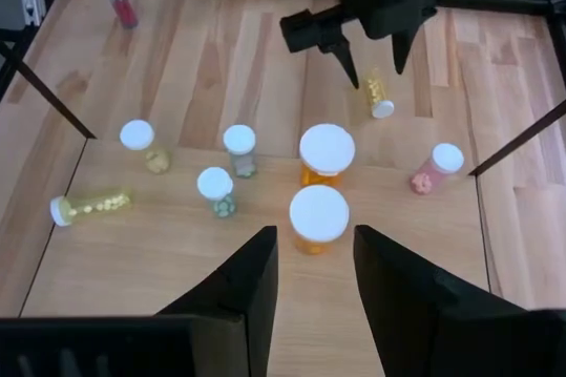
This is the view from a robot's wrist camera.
Query: To end up at the white cap at pixel (319, 207), should the pale yellowish bottle at pixel (69, 209) be nudged left or right?
Result: Right
Query: Someone wants to drag the pinkish bottle at pixel (443, 165) to the pale yellowish bottle at pixel (69, 209). Do they drag it right or left in the picture?
Result: Left
Query: Suppose the gripper slides to the right. Is it moving away from the small white-capped bottle at pixel (240, 134)? Return a boolean.
Result: True
Query: Which way, up or down in the image, would the small white-capped bottle at pixel (240, 134) have to slide to end up at the pale yellowish bottle at pixel (69, 209)?
Result: Down
Query: Assuming the white cap at pixel (319, 207) stays put, should the small white-capped bottle at pixel (240, 134) be carried down or up in the picture to reach it?
Result: Down
